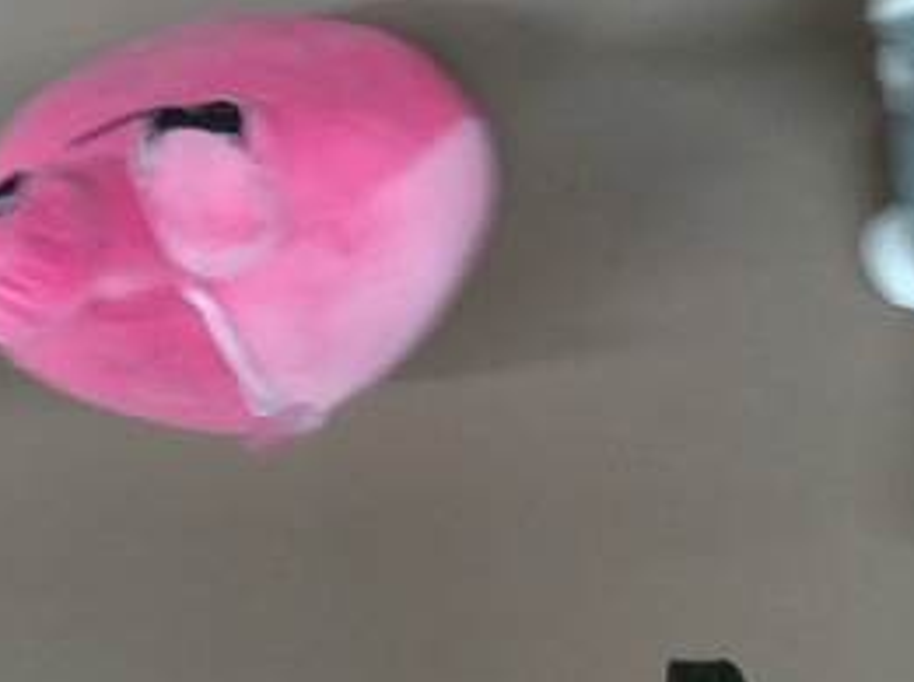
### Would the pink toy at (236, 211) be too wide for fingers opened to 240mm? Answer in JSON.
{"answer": false}

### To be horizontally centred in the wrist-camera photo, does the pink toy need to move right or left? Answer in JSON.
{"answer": "right"}

